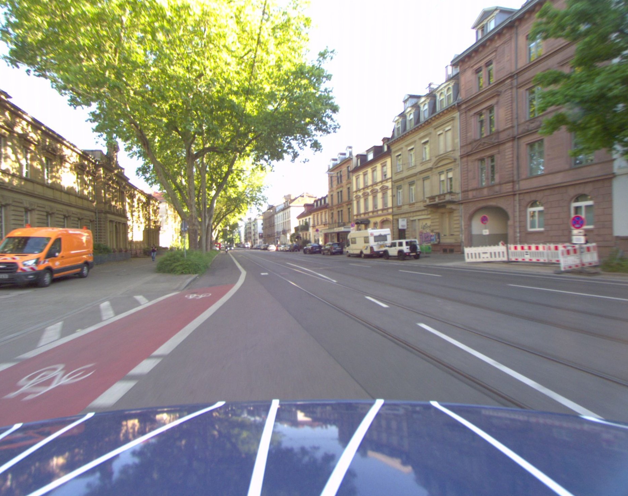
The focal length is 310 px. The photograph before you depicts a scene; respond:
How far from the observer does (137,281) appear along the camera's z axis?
13.7 m

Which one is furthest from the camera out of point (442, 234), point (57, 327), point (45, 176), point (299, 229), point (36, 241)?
point (299, 229)

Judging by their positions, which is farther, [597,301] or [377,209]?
[377,209]

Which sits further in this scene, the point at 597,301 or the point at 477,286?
the point at 477,286

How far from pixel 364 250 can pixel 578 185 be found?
15.8 meters

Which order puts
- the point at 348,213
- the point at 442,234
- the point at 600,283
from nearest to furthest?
the point at 600,283 < the point at 442,234 < the point at 348,213

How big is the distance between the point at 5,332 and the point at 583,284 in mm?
16853

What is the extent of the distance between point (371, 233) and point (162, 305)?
78.1 ft

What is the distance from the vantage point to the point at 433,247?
103 feet

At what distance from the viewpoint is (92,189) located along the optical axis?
28209 millimetres

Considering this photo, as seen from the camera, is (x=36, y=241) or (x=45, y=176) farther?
(x=45, y=176)

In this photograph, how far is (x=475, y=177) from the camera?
2645 centimetres

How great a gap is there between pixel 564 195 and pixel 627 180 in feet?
9.54

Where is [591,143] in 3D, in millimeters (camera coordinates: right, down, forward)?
(10479, -4000, 13279)

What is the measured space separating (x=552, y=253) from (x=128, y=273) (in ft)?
76.4

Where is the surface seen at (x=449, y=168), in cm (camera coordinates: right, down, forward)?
(1170, -702, 2910)

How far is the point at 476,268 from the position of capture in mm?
19333

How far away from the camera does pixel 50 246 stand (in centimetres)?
1119

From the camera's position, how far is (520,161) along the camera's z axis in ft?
75.6

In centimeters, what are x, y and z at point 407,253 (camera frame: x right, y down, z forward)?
(729, 46, 2593)

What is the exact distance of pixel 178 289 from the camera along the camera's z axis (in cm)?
1156

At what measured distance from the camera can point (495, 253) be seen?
20385 millimetres

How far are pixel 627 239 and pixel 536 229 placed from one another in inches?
196
